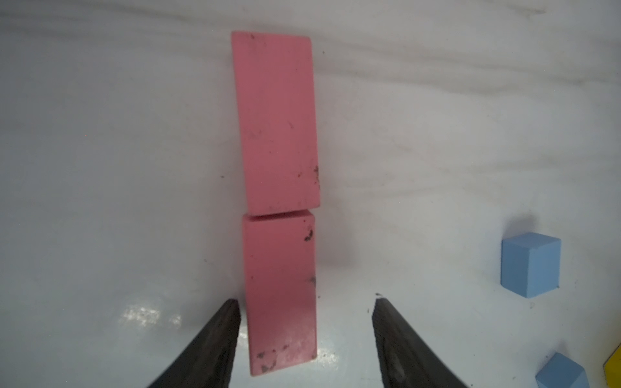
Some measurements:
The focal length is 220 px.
If the photo were cut vertically halfway between the long pink block at (272, 59) and the blue cube at (531, 251), would the blue cube at (531, 251) be on the left or right piece?
right
The long pink block at (272, 59) is not as close as the blue cube at (531, 251) to which side edge of the photo, left or right?
right
